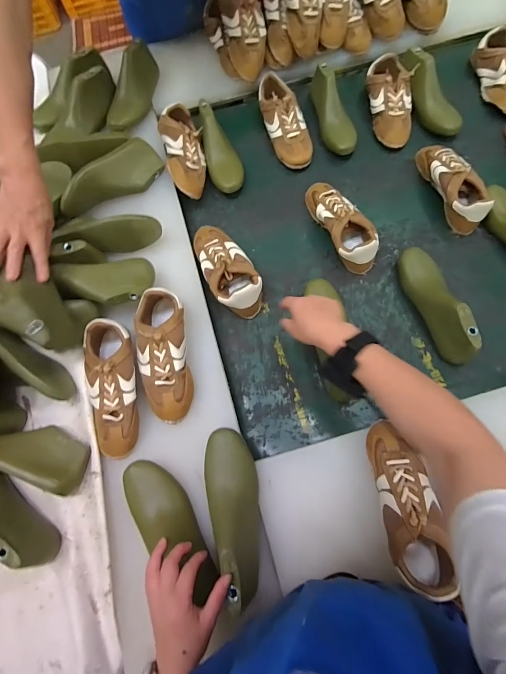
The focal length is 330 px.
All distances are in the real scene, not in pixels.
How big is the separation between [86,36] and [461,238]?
1459mm

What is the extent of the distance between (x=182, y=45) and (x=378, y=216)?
2.281 feet

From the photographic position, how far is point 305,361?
2.062ft

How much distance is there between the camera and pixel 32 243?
534 millimetres

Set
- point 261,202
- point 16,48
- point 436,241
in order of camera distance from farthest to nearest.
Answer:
point 261,202 → point 436,241 → point 16,48

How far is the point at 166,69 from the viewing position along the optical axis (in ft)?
2.755

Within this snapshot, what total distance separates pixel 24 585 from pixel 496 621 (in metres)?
0.611

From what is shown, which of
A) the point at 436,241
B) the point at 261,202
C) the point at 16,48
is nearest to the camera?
the point at 16,48

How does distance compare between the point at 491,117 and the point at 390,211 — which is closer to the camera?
the point at 390,211

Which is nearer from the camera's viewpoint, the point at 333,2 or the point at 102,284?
the point at 102,284

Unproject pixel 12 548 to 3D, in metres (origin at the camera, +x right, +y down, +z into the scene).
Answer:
(-0.337, 0.297, 0.462)

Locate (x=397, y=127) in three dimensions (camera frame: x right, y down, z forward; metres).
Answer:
(0.330, -0.479, 0.754)

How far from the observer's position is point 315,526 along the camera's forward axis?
492mm

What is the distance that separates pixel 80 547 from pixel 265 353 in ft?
1.422

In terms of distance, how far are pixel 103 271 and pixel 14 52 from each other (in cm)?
34.3

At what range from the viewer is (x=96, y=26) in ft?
3.929

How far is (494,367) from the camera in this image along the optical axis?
0.602 metres

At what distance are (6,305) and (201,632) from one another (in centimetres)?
51.7

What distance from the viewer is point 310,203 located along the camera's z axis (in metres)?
0.715

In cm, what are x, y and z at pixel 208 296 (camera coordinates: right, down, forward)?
(-9.2, -8.3, 67.6)

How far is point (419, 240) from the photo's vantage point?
697 mm

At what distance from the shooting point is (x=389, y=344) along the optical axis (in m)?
0.633
